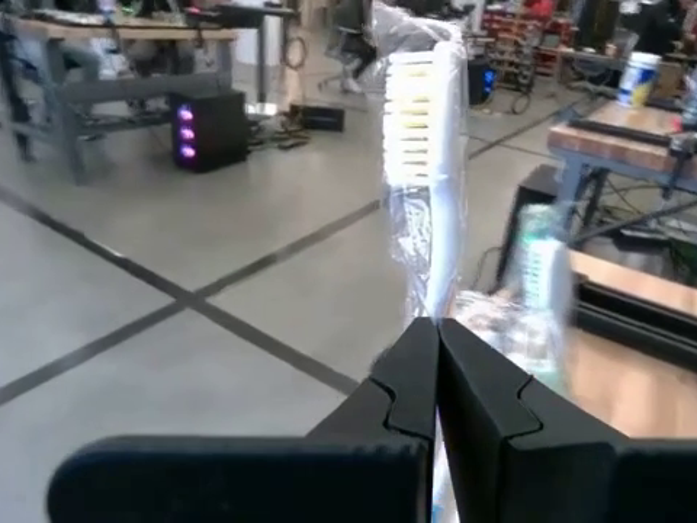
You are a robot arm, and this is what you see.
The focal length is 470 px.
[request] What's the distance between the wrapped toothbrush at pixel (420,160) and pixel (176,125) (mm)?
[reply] about 3186 mm
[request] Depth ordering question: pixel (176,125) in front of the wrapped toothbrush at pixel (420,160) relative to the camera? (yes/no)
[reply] no
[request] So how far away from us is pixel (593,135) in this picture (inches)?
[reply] about 51.3 in
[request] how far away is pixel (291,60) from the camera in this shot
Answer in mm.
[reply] about 4291 mm
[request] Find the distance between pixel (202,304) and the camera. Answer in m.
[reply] about 1.848 m
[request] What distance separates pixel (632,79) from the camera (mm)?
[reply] about 1819 mm
